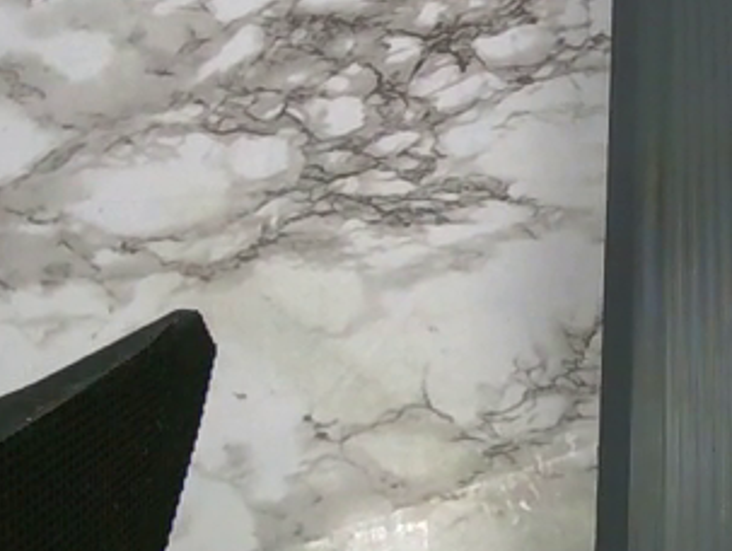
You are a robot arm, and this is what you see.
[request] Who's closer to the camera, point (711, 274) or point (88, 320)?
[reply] Point (711, 274)
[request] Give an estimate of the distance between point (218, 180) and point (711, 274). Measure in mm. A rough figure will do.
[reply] 261 mm
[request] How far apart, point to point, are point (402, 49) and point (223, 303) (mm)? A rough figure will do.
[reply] 150 mm
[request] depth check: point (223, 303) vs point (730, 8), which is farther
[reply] Point (223, 303)
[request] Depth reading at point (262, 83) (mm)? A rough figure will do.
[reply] 487 mm
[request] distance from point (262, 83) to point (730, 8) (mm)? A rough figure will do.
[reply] 246 mm
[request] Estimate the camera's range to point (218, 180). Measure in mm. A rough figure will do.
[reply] 477 mm
